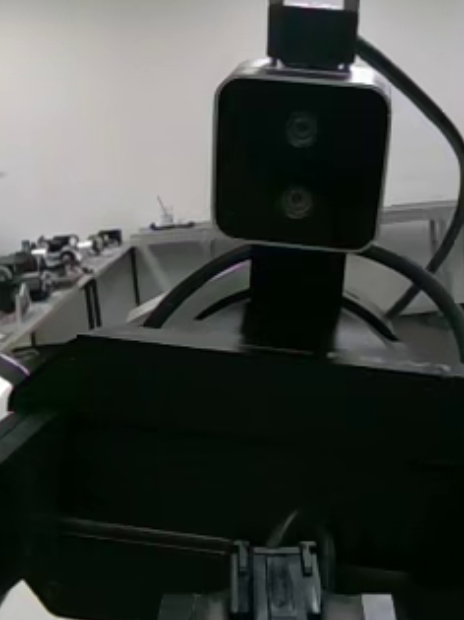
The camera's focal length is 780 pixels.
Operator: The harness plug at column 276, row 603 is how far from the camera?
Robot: 10.3 cm
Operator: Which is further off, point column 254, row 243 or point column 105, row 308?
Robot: point column 105, row 308
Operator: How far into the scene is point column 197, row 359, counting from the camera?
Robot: 17.7 cm
